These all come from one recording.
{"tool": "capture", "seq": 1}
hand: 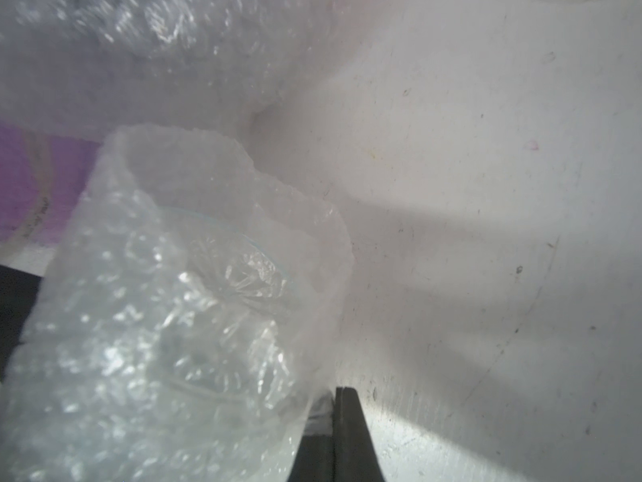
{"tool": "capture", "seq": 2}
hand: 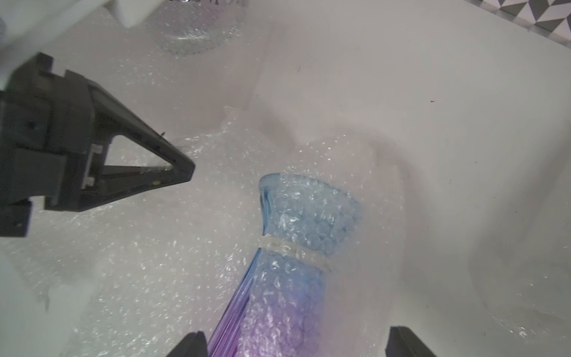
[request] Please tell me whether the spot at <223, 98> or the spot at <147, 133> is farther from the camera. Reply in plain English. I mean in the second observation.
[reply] The spot at <223, 98>, by depth.
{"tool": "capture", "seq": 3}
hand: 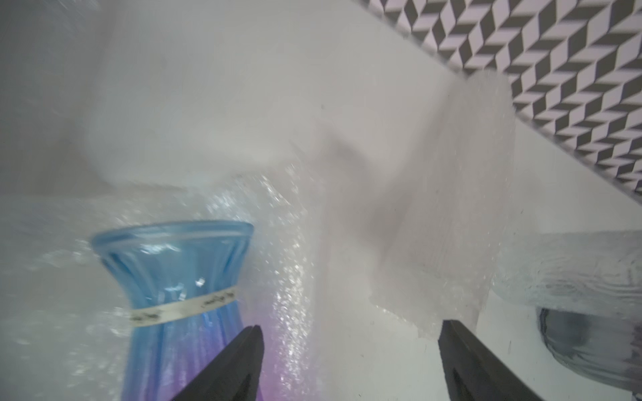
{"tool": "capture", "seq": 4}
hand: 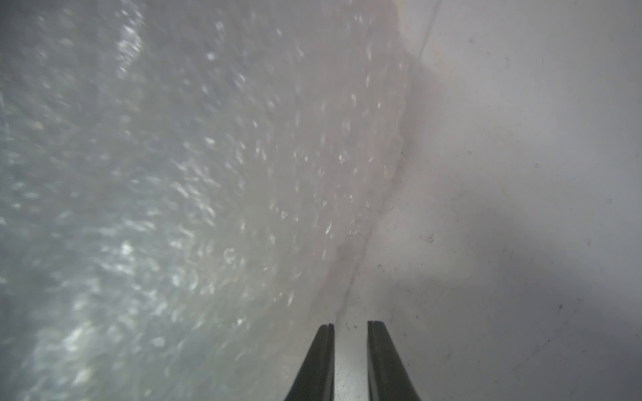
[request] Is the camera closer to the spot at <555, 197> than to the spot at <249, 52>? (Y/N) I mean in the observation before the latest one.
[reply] N
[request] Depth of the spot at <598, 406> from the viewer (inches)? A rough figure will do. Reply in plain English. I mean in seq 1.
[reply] Maybe 4 inches.
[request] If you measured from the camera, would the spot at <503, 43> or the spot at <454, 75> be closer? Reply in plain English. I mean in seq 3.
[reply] Closer: the spot at <503, 43>
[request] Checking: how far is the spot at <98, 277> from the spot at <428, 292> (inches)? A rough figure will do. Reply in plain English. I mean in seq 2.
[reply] They're about 14 inches apart.
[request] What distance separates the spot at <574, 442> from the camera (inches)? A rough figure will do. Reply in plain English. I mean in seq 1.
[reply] About 4 inches from the camera.
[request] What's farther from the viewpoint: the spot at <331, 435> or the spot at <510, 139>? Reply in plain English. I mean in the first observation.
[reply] The spot at <510, 139>, I'd say.
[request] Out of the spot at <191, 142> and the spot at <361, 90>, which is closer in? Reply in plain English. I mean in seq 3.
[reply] Pretty sure it's the spot at <191, 142>.
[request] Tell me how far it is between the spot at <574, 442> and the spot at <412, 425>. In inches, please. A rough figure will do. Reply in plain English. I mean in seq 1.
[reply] My estimate is 2 inches.
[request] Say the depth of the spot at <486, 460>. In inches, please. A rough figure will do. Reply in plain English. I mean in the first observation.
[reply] Roughly 4 inches from the viewpoint.
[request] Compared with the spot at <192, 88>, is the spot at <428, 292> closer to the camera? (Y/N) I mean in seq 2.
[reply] Y
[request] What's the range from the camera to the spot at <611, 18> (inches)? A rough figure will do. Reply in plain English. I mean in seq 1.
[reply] Its depth is about 4 inches.
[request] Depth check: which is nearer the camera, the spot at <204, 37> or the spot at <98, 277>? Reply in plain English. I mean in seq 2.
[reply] The spot at <98, 277> is the nearer one.
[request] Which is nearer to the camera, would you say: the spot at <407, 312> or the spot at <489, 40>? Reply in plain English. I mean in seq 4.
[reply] Closer: the spot at <407, 312>
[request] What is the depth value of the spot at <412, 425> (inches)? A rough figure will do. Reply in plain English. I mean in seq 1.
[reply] Roughly 5 inches from the viewpoint.
